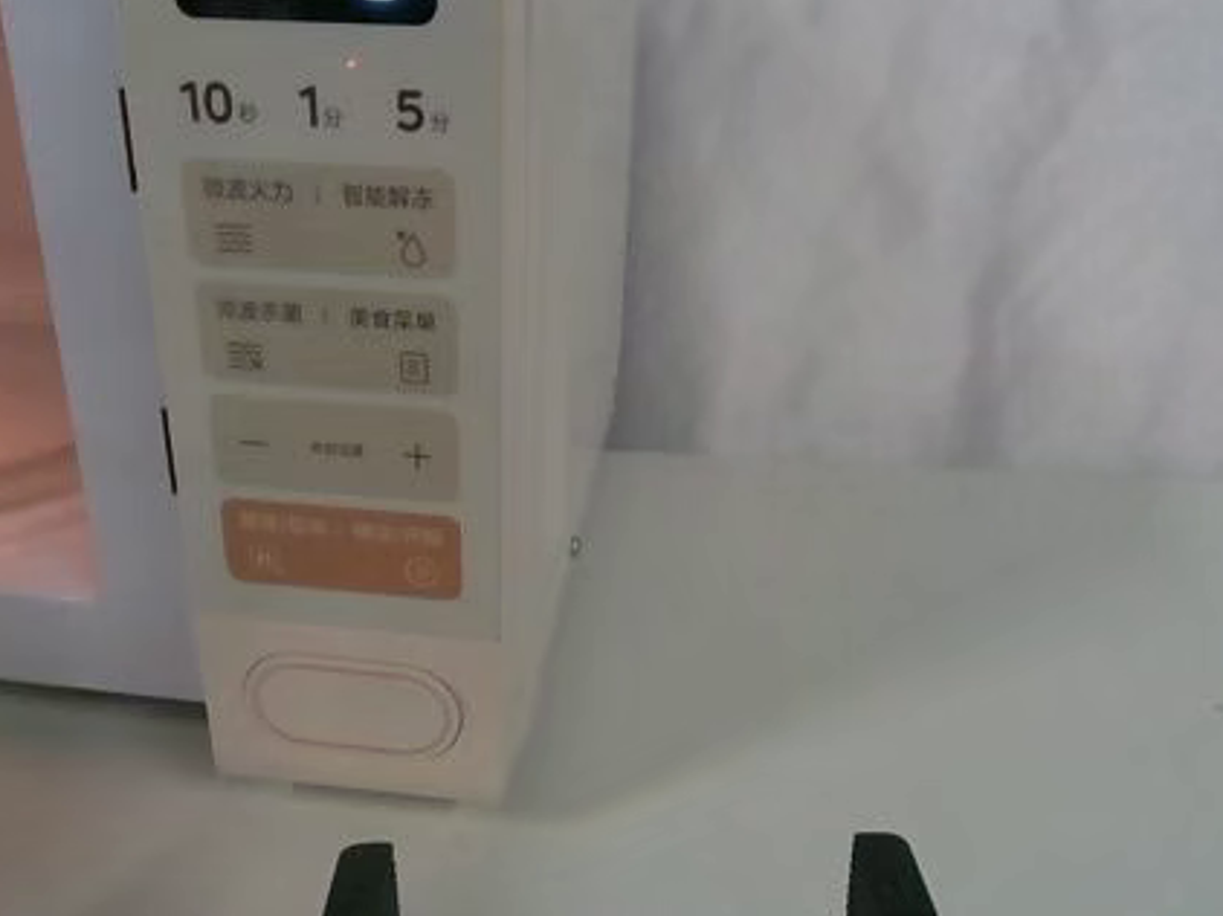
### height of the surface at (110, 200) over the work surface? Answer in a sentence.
It's 167 mm up.

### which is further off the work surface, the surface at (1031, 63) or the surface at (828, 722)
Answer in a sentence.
The surface at (1031, 63) is higher.

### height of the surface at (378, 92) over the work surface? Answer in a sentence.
Its height is 192 mm.

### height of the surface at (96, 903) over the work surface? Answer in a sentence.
Its height is 0 mm.

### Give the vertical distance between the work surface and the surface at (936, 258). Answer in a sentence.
It's 80 mm up.

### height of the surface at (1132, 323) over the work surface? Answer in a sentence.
Its height is 54 mm.

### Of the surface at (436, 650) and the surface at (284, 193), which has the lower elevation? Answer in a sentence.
The surface at (436, 650) is lower.

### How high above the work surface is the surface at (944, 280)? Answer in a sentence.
It's 70 mm up.

